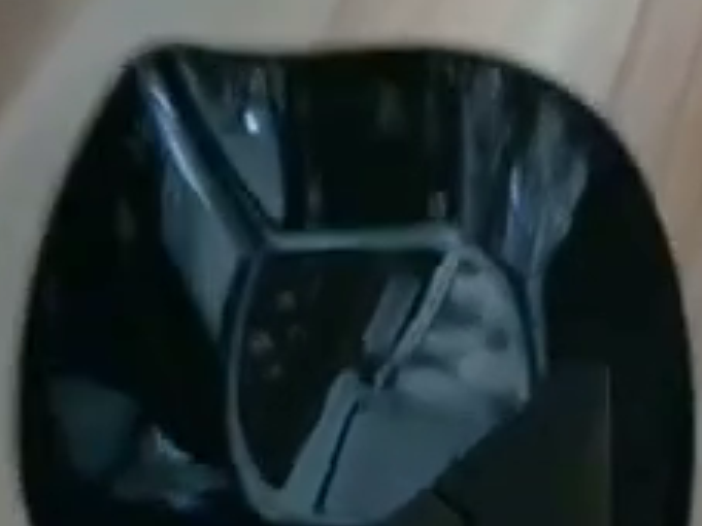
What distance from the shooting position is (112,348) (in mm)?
150

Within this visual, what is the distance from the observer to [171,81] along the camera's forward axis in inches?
6.08

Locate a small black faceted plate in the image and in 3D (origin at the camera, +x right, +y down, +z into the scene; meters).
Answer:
(298,335), at (-0.007, 0.010, 0.151)

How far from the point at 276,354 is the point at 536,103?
5.2 cm

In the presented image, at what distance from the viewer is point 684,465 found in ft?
0.45

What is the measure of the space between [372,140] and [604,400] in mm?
69

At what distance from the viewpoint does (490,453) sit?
82mm

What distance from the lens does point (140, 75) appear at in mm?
155

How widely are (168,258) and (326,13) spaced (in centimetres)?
6.3

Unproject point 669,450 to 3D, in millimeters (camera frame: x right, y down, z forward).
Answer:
(45, 27, 138)

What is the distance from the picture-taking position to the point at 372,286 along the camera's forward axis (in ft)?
0.50

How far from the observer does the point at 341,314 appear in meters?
0.15

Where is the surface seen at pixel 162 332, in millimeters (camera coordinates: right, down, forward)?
(-25, 10, 151)

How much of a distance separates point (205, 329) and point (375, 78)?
0.04 m

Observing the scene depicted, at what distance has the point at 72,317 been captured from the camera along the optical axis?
14.9cm

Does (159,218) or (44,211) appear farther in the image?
(44,211)

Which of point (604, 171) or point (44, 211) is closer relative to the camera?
point (604, 171)
